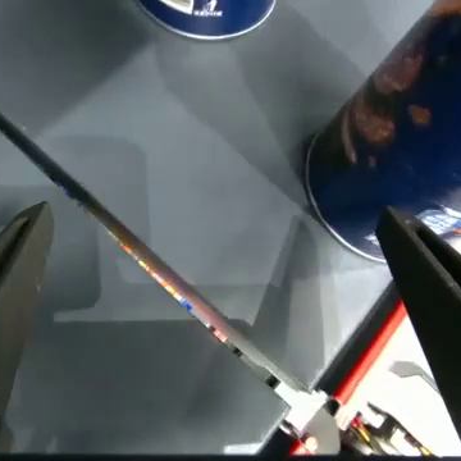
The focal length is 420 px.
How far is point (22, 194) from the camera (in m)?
0.155
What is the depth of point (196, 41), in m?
0.183
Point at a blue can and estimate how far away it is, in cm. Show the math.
Location: (208, 19)
Endpoints: (156, 19), (264, 19)
Size in pixels = 264 − 156 = 108 px
Actual size ≈ 4.7 cm
Distance from the camera = focal length × actual size / size in pixels = 420 × 4.7 / 108 = 18.3 cm
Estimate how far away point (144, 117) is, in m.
0.169
